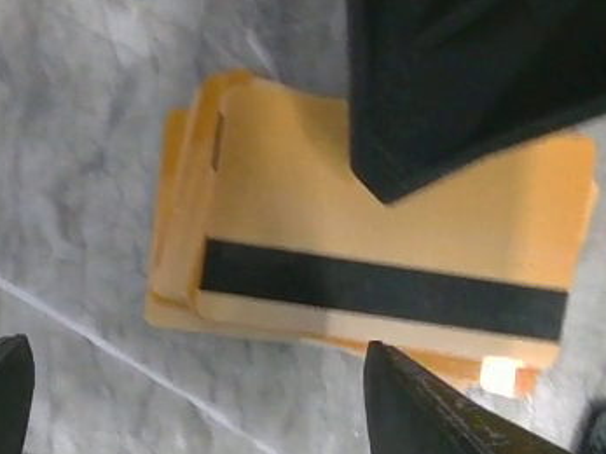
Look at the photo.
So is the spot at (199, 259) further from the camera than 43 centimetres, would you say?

no

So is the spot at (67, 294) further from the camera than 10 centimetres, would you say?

yes

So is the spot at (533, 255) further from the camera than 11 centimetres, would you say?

yes

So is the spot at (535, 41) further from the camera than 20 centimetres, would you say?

no

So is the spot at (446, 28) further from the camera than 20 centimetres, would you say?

no

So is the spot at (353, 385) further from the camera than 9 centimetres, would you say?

yes

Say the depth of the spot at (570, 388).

19.6 centimetres

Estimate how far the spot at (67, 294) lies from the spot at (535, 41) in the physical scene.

12.2 centimetres

